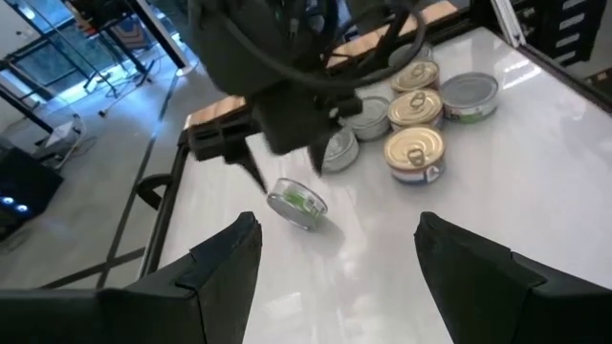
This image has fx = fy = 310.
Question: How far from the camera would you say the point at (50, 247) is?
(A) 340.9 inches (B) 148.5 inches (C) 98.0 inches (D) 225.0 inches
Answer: C

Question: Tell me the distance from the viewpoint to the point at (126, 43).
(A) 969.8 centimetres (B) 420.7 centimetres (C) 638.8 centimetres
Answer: B

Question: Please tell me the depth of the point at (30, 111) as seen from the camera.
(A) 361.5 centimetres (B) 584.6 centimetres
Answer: A

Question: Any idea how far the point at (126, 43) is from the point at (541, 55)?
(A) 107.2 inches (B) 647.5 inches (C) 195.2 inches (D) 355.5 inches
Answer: C

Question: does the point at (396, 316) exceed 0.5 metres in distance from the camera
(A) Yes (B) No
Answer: B

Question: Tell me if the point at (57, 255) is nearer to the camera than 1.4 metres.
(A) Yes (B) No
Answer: B

